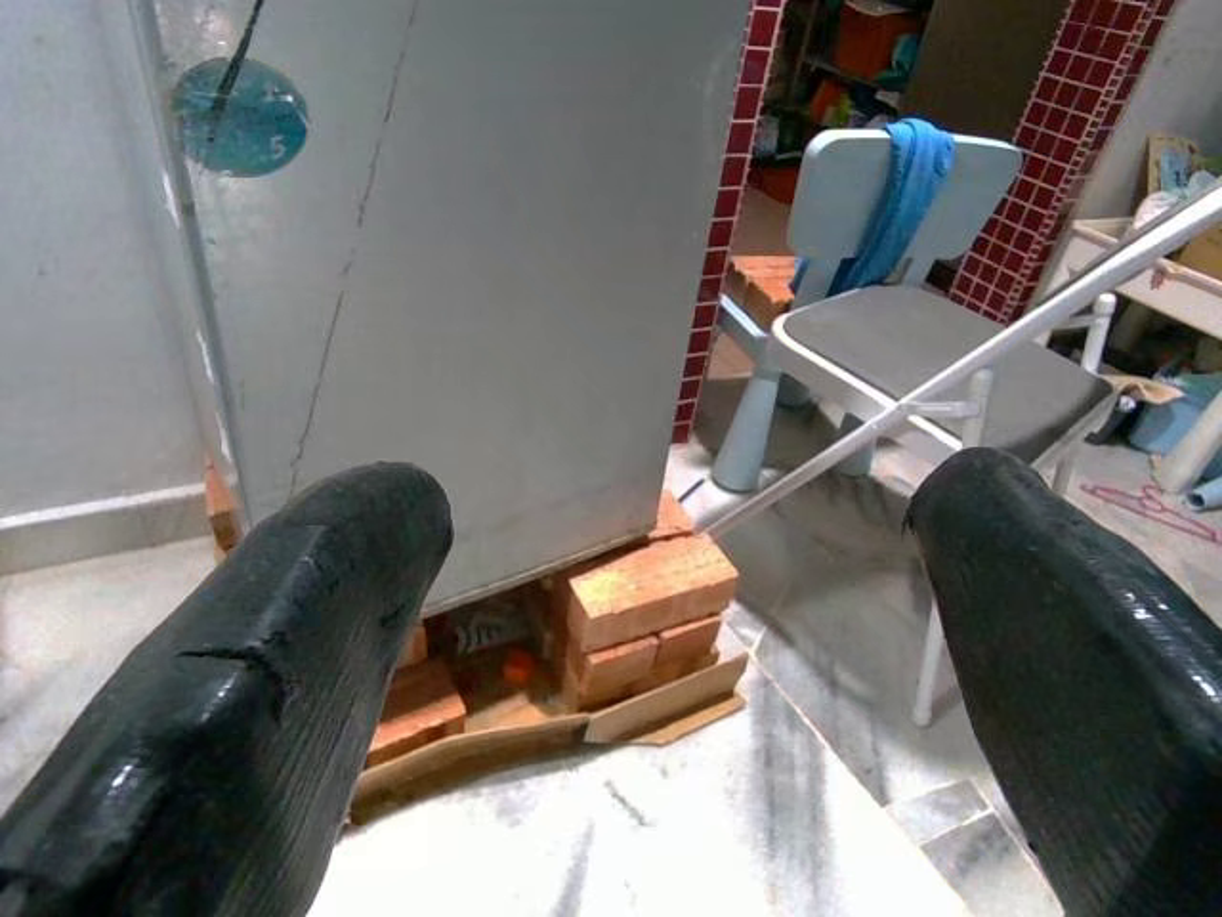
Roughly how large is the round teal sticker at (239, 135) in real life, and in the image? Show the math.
True size ≈ 6.5 cm
Edges: (239, 63), (239, 176)
Size in the image = 176 − 63 = 113 px
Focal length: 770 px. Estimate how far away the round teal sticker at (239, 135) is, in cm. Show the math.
Distance = focal length × true size / size in the image = 770 × 6.5 / 113 = 44.3 cm
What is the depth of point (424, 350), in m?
0.622
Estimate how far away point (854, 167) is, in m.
1.046
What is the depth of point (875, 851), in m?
0.871
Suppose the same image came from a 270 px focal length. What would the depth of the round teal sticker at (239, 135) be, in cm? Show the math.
Distance = focal length × true size / size in the image = 270 × 6.5 / 113 = 15.5 cm
